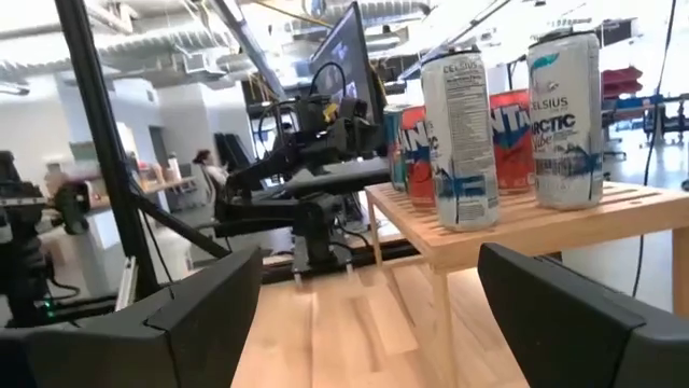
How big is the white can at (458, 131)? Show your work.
Real span ≈ 15.5 cm
Edges: (450, 53), (470, 229)
Apparent span = √((470 − 450)² + (229 − 53)²) = 177 px
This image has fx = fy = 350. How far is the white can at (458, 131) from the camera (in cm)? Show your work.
Depth = focal length × real span / apparent span = 350 × 15.5 / 177 = 30.6 cm
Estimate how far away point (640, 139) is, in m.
4.41
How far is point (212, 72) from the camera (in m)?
4.79
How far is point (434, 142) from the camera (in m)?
0.32
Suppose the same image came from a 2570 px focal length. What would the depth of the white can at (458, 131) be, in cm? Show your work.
Depth = focal length × real span / apparent span = 2570 × 15.5 / 177 = 225.1 cm
